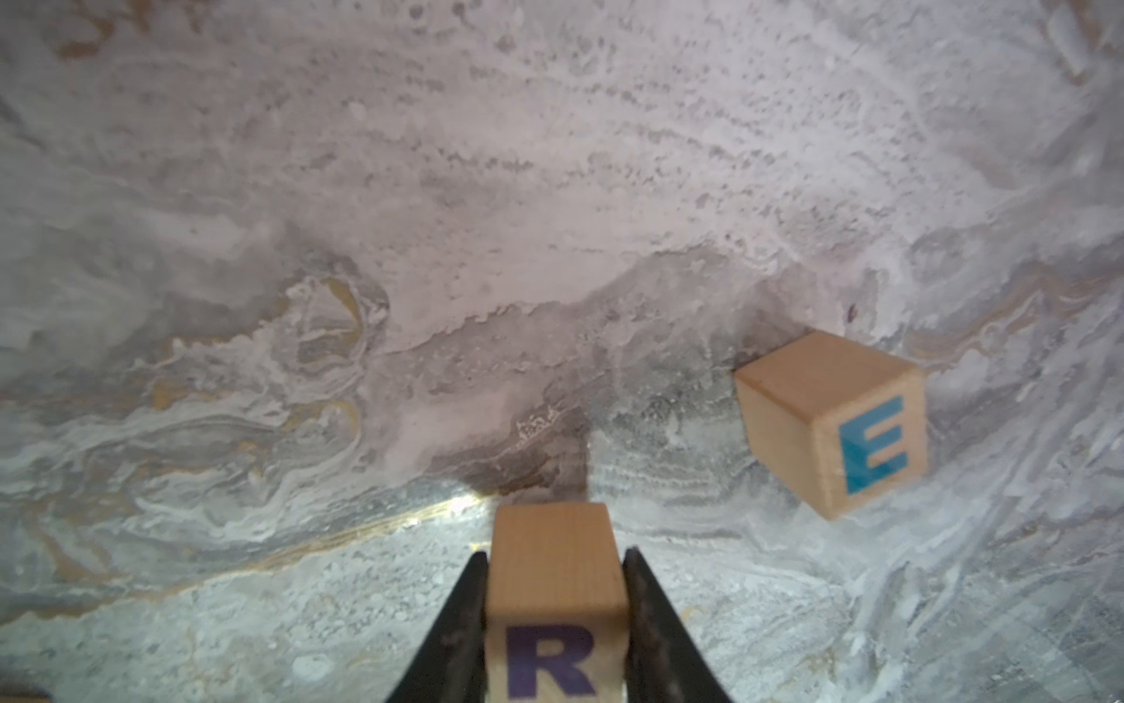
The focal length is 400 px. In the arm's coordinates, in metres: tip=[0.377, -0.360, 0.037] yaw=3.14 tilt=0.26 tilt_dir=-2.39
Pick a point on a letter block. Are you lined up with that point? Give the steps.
Letter block: pixel (833, 399)
Where the gripper would land: (558, 569)
Gap right in the picture ≈ 0.063 m
Gap up in the picture ≈ 0.039 m
Picture right, in the arm's axes = (cos(yaw), sin(yaw)) = (cos(3.14), sin(3.14)) = (-1.000, 0.002)
Picture up, in the arm's axes = (-sin(yaw), cos(yaw)) = (-0.002, -1.000)
Move = gap right * picture right + gap up * picture up = 0.063 * (-1.000, 0.002) + 0.039 * (-0.002, -1.000) = (-0.063, -0.039) m
Target = tip + move = (0.377, -0.360) + (-0.063, -0.039) = (0.314, -0.399) m
Distance to move = sqrt((-0.063)^2 + (-0.039)^2) = 0.074 m
Lined up (within 0.02 m)? 0.074 >= 0.02, so no
